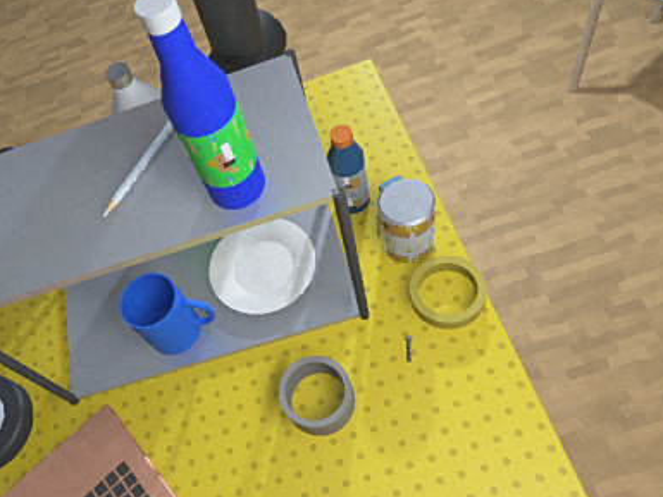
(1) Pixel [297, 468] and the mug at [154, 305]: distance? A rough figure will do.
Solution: approximately 31 centimeters
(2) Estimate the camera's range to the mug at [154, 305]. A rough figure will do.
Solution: approximately 89 centimeters
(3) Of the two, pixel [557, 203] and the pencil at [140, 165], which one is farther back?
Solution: pixel [557, 203]
